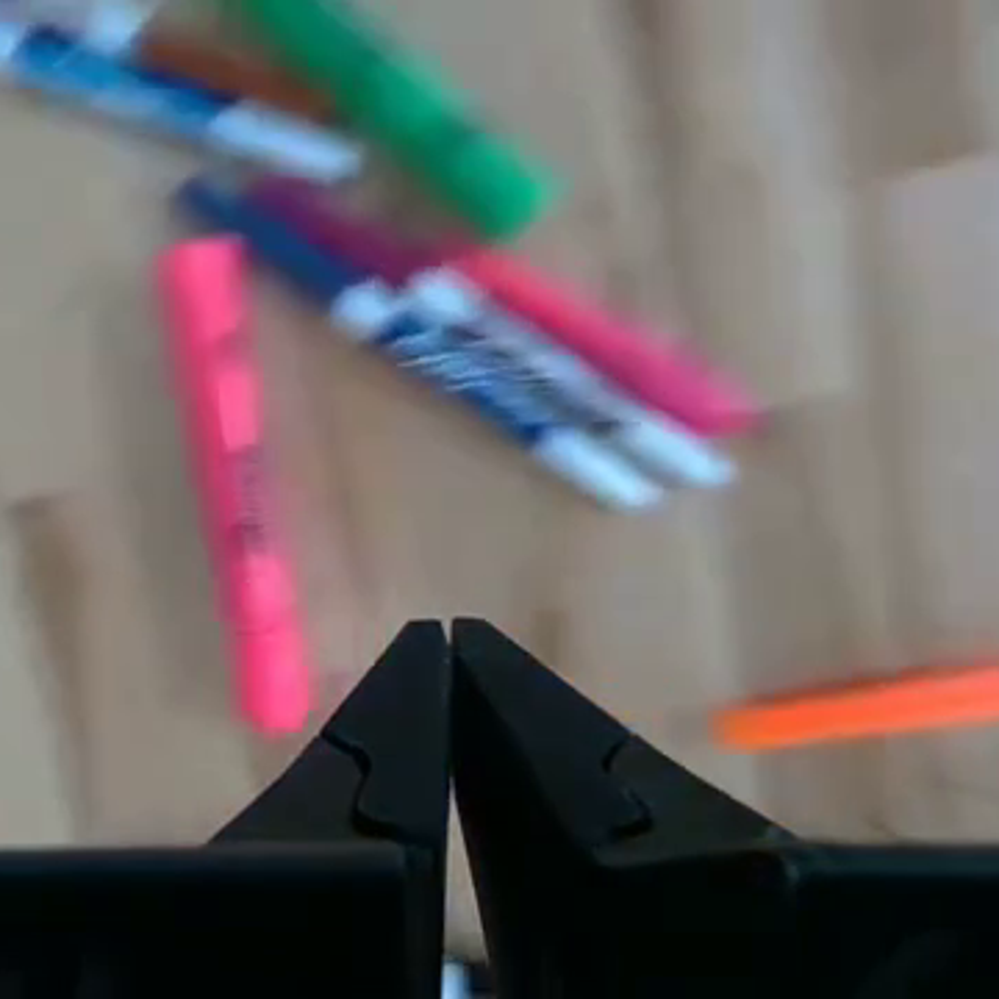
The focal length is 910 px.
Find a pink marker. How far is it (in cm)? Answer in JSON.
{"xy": [234, 475], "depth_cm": 20.9}
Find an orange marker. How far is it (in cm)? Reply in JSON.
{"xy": [889, 706], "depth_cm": 23.0}
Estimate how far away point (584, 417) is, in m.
0.22
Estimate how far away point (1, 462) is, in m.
0.22
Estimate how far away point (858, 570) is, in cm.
23.1
